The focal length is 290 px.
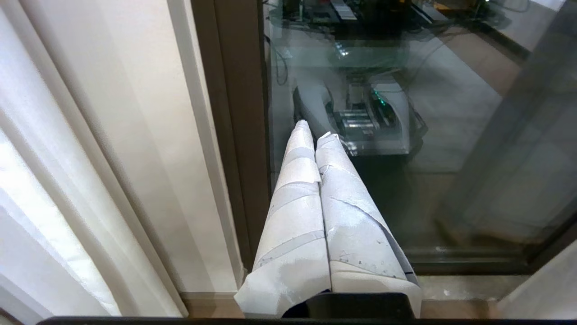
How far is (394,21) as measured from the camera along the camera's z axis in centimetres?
47.2

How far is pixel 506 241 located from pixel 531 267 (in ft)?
0.538

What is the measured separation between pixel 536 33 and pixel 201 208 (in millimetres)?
696

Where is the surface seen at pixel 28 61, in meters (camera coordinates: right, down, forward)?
(-0.285, -0.119, 0.318)

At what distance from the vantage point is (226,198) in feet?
2.341

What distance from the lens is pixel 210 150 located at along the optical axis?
575mm

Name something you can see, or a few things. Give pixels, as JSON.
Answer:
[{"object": "dark glass", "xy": [451, 112]}]

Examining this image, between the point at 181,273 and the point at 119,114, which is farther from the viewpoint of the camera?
the point at 181,273

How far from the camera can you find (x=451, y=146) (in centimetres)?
66.2

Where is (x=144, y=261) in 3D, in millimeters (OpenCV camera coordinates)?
(-274, 175, 556)

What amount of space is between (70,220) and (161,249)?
0.328 meters

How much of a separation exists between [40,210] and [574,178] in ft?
3.629

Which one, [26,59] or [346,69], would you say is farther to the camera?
[346,69]

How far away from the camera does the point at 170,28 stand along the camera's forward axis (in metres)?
0.375

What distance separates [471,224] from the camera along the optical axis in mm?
869

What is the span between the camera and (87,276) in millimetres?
454

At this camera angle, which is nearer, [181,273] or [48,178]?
[48,178]

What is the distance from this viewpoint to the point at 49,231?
1.292ft
